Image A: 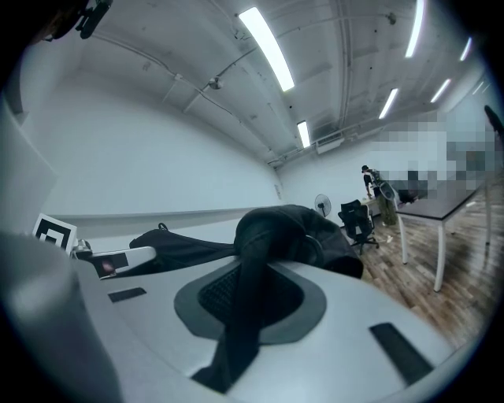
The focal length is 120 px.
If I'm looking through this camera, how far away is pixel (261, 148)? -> ~3.14 metres.
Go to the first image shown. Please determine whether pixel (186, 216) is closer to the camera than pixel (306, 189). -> Yes.
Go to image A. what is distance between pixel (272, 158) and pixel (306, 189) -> ~1.61 metres.
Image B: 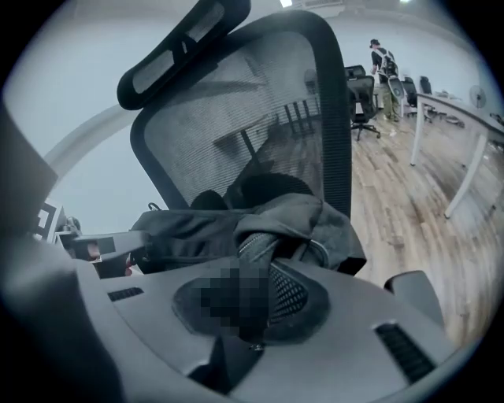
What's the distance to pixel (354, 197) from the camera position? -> ~0.83 metres.
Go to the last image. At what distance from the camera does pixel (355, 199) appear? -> ~0.81 metres.
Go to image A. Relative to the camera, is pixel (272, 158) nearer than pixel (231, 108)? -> No.
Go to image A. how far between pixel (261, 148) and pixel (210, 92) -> ~1.99 metres.
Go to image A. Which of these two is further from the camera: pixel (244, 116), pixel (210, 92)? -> Pixel (244, 116).
